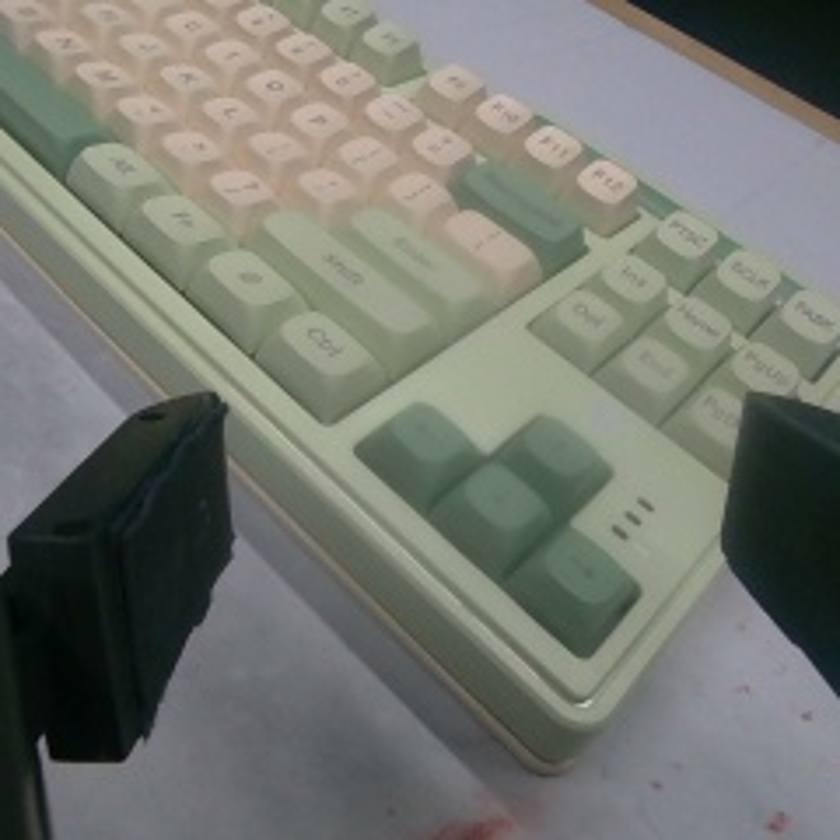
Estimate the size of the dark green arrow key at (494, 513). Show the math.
Physical span ≈ 1.7 cm
Edges: (461, 547), (526, 483)
Span in the image = sqrt((526 - 461)^2 + (547 - 483)^2) = 91 px
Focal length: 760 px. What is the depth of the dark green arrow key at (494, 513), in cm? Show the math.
Depth = focal length * physical span / span in the image = 760 * 1.7 / 91 = 14.2 cm
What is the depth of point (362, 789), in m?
0.128
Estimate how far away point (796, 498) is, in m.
0.086
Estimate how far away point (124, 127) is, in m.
0.188
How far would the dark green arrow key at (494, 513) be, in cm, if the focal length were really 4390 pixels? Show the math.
Depth = focal length * physical span / span in the image = 4390 * 1.7 / 91 = 82.0 cm
